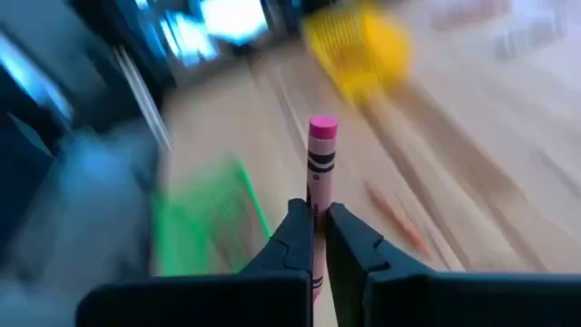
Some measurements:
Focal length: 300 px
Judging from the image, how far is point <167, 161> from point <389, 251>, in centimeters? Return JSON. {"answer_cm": 48.3}
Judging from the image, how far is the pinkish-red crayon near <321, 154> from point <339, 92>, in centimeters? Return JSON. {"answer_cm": 38.7}
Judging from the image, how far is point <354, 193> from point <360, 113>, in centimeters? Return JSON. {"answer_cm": 13.0}
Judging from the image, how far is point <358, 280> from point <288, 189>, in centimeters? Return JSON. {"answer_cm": 30.7}
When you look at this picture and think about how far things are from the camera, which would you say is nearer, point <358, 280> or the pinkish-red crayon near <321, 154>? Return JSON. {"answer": "point <358, 280>"}
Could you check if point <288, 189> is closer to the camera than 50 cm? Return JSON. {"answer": true}
